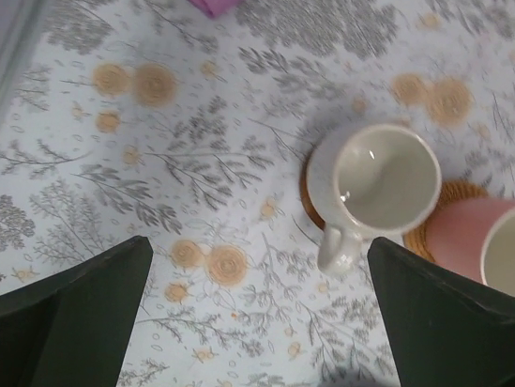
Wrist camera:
| the mauve cup at (x=504, y=243) ahead of fingertips along the gripper's pointing direction | 7.9 cm |
| the woven coaster at (x=454, y=190) lateral side vs the fingertips | Right |
| the woven coaster at (x=454, y=190) approach depth from fingertips | 14.7 cm |
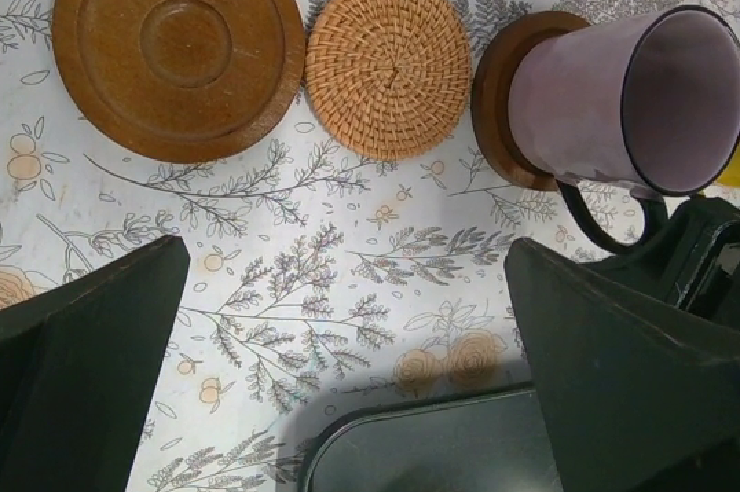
| the dark wood coaster at (x=179, y=40) ahead of fingertips along the gripper's pointing direction | 12.2 cm |
| the woven coaster at (x=389, y=51) lateral side vs the fingertips | Right |
| the woven coaster at (x=389, y=51) approach depth from fingertips | 15.2 cm |
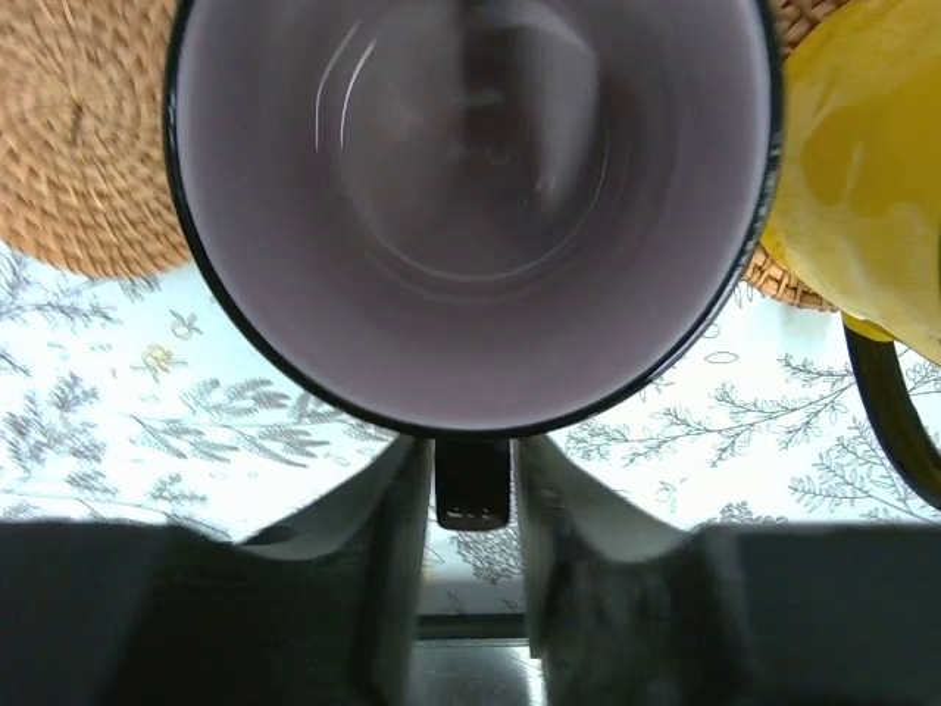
| the mauve cup ahead of fingertips along the gripper's pointing direction | 5.2 cm |
| the woven coaster at (x=86, y=206) lateral side vs the fingertips | Left |
| the woven coaster at (x=86, y=206) approach depth from fingertips | 6.2 cm |
